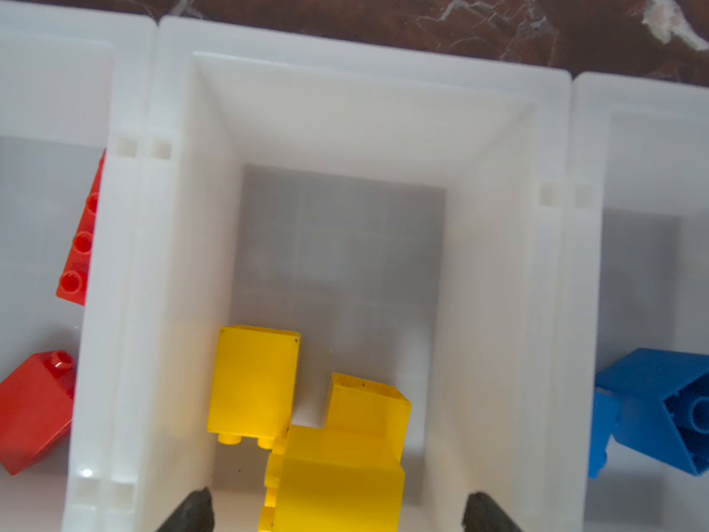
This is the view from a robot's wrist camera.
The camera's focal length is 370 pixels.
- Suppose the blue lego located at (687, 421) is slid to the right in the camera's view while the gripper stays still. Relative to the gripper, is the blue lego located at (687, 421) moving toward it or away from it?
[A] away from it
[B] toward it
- [A] away from it
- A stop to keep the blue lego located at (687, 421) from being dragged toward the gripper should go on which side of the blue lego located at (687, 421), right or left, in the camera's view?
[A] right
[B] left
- [B] left
